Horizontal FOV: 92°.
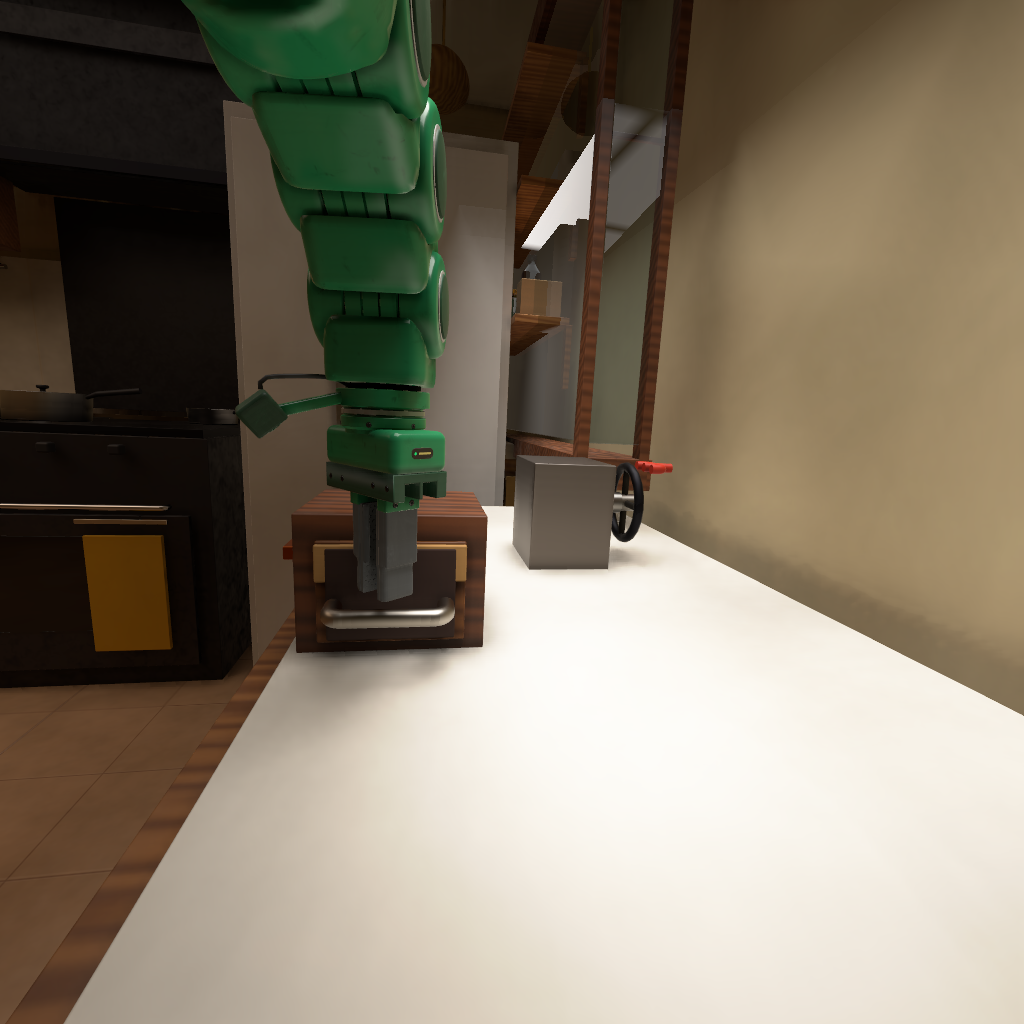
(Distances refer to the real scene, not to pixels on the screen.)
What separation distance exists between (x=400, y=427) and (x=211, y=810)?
261 mm

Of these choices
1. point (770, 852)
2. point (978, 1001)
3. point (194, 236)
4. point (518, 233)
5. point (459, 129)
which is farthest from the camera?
point (459, 129)

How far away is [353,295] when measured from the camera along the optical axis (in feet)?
1.086

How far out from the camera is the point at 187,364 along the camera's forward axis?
2.551 meters

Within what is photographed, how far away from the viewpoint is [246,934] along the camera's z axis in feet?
0.719

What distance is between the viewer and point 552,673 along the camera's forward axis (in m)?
0.458

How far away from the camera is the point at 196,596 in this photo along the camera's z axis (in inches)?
68.46

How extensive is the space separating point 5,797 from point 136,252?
7.799 ft

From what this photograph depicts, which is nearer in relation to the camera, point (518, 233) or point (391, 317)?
point (391, 317)

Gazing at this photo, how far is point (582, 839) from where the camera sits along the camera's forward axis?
10.92 inches

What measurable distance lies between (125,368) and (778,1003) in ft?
10.605

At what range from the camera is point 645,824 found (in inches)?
11.41

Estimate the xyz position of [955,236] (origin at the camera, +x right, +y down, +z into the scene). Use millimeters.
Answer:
(505, -314, 564)

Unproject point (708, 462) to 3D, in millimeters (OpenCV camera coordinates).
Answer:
(418, -105, 1053)

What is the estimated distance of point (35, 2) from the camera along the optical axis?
74.79 inches

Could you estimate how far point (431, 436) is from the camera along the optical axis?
1.184ft

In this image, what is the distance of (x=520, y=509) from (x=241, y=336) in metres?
1.220

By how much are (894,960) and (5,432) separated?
2.271 metres

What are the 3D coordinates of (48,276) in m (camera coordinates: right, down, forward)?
(-2.307, -1.172, 2.467)

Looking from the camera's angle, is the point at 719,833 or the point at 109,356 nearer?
the point at 719,833

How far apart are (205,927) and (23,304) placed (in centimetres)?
344.1

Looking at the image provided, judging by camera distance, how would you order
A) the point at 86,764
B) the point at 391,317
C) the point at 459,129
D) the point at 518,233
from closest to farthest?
the point at 391,317 < the point at 86,764 < the point at 518,233 < the point at 459,129
